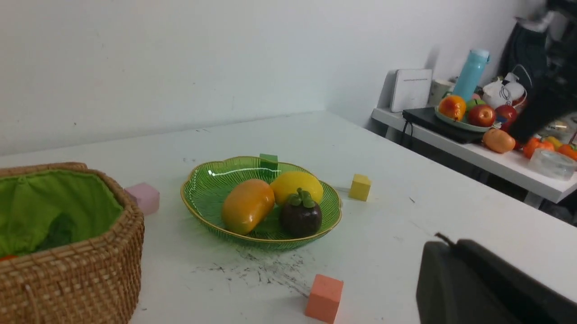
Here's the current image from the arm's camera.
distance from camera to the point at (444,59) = 1.57 m
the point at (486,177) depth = 1.15 m
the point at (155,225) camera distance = 0.58 m
